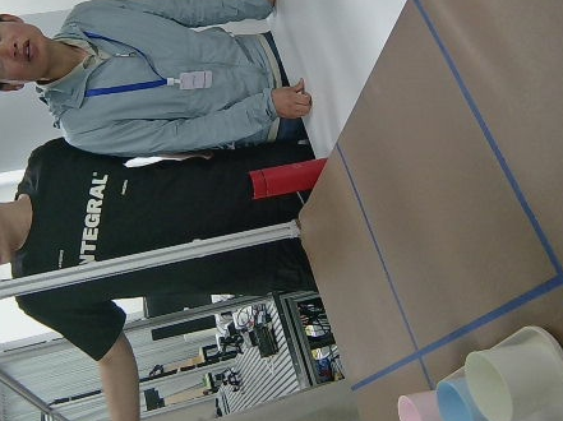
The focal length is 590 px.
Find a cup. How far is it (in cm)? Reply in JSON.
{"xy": [515, 379], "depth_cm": 58.2}
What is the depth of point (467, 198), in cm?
73.6
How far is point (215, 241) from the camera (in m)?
1.379
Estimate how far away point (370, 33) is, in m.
1.133
